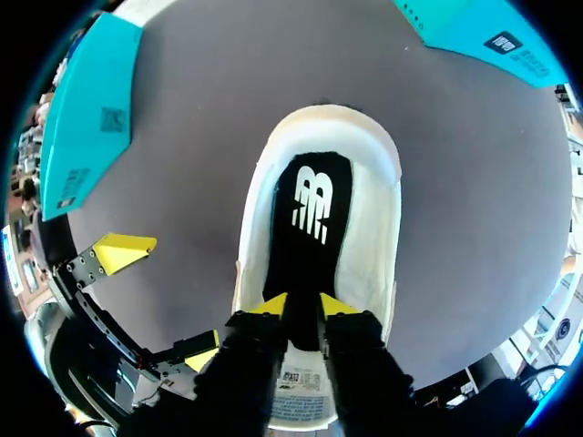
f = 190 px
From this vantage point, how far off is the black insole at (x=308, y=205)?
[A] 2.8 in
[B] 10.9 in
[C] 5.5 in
C
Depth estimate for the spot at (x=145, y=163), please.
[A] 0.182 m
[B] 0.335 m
A
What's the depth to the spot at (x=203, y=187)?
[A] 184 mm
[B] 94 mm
A
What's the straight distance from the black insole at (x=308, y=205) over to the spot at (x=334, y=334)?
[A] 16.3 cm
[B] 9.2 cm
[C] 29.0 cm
B
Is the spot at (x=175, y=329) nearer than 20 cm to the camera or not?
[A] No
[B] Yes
A
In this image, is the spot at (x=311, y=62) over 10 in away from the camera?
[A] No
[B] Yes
A
